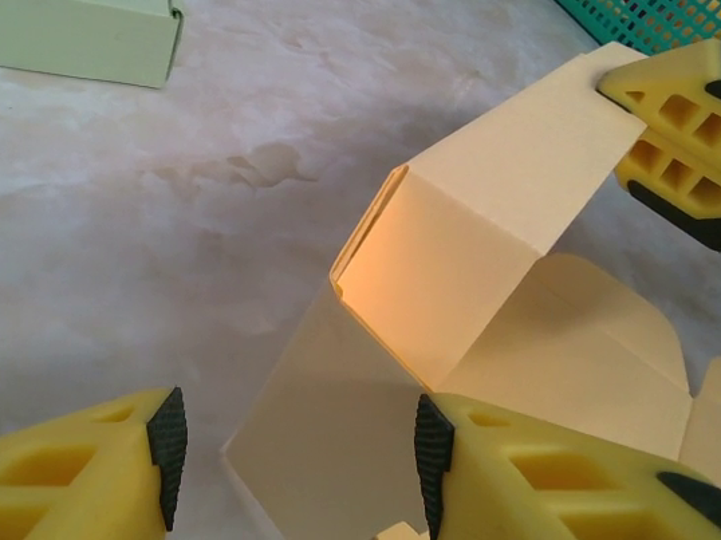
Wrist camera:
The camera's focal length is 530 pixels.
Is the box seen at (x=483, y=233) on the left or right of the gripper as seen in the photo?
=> right
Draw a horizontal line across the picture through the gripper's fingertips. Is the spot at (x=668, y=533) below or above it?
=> below
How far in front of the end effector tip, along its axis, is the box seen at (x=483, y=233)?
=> around 3.7 cm
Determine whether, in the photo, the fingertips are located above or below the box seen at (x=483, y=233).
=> below
